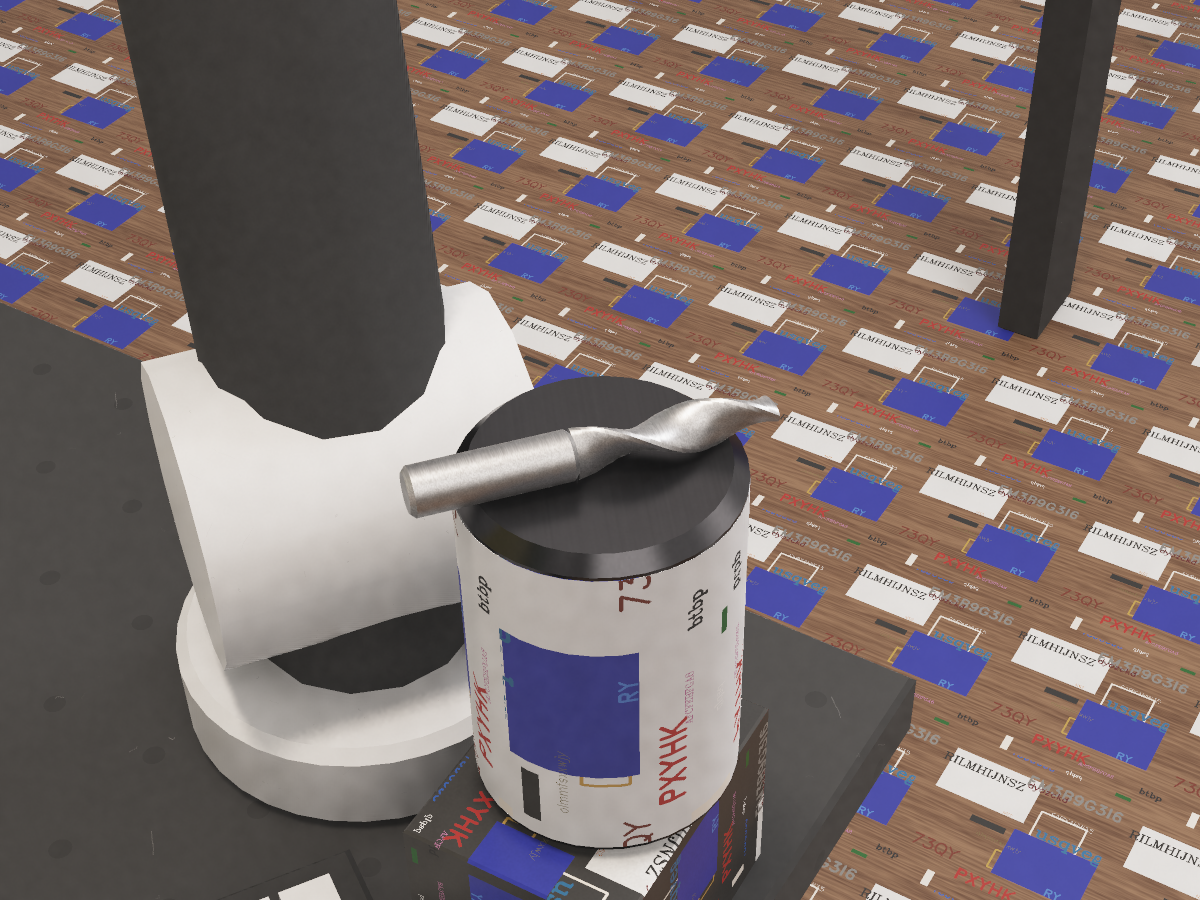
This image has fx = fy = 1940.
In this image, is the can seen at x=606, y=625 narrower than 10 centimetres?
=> yes
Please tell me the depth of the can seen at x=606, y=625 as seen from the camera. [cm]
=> 46.2
